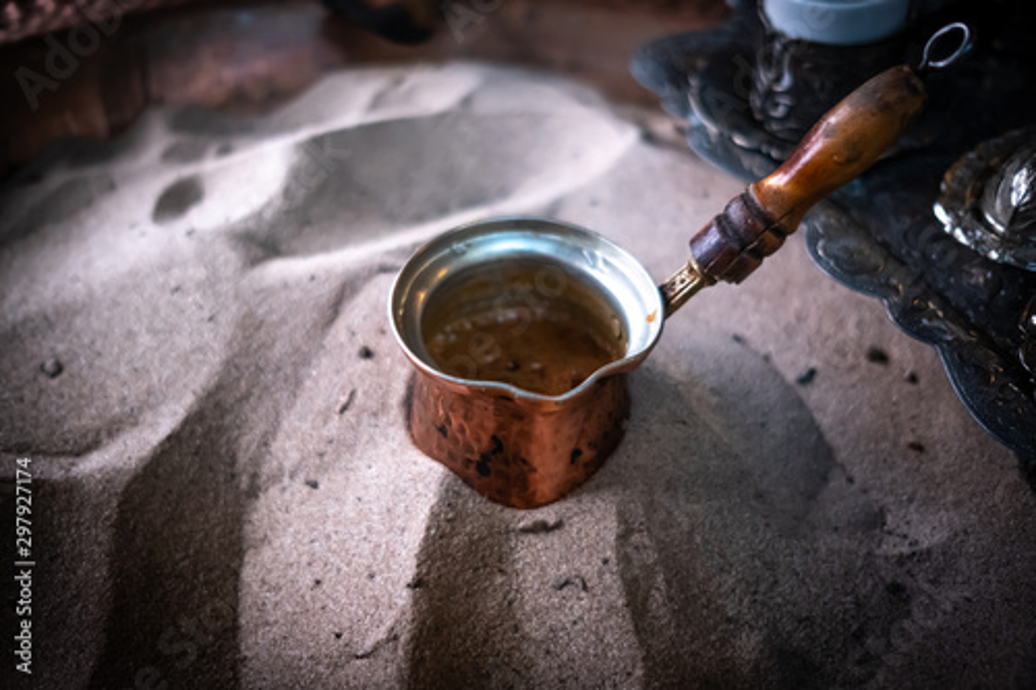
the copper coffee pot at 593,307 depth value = 0.31m
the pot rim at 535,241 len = 0.08m
